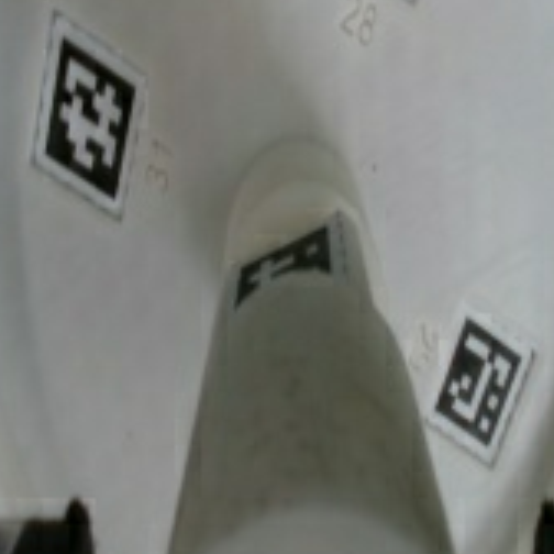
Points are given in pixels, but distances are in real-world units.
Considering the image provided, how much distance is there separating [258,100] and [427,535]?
0.096m

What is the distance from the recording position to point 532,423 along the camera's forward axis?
166 mm

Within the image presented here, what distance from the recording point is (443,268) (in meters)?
0.154

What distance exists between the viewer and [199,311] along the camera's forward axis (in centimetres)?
15.5

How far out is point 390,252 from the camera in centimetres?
15.3

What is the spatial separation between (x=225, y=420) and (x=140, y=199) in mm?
86

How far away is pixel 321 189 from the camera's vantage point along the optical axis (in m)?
0.129

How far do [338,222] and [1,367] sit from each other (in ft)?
0.342

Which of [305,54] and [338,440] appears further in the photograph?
[305,54]

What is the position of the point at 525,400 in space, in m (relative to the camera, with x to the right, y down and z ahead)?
(0.079, 0.022, 0.164)

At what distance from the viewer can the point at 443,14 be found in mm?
139

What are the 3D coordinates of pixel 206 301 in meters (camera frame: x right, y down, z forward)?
(-0.021, 0.004, 0.155)

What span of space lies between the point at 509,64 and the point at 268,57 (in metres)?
0.066

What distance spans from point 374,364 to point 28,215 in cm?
11.1

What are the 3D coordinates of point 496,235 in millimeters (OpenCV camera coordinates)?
(65, -7, 153)

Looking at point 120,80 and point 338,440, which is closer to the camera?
point 338,440

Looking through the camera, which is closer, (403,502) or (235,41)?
(403,502)

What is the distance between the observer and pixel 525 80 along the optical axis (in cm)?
14.3

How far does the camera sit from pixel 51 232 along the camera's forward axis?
14.9cm

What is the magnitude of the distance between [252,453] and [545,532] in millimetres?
48

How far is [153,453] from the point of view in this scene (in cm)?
16.5
